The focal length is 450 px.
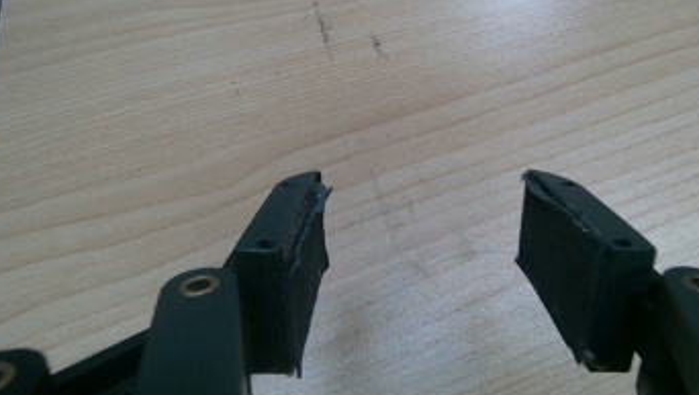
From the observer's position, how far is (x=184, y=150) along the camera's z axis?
17.8 cm

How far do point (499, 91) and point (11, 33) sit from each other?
0.769ft

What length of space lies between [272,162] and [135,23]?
0.114 metres

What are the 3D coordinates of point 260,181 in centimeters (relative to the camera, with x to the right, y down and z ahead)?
(-3.3, -0.6, 16.6)

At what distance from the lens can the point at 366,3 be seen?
0.683 ft

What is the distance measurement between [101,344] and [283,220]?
99 mm

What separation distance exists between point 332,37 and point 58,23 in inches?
5.46

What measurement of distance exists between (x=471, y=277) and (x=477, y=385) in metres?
0.032

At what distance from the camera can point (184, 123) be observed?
18.4 centimetres

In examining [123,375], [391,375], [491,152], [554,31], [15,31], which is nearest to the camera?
[123,375]

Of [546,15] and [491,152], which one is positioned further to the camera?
[546,15]

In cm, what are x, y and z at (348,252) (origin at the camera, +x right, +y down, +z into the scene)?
(0.0, 1.8, 14.9)

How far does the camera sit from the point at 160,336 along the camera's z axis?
2.37 inches

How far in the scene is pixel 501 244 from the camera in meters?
0.143

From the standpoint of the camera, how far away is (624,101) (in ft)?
0.541

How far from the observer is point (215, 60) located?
0.200m

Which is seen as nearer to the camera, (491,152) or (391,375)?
(391,375)

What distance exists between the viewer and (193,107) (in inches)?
7.41

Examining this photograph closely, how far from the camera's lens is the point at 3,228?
17.0cm

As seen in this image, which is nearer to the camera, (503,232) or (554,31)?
(503,232)

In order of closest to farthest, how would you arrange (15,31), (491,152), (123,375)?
(123,375)
(491,152)
(15,31)

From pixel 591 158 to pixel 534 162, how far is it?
0.021 meters

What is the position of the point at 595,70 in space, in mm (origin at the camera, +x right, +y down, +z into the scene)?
(101, -52, 173)
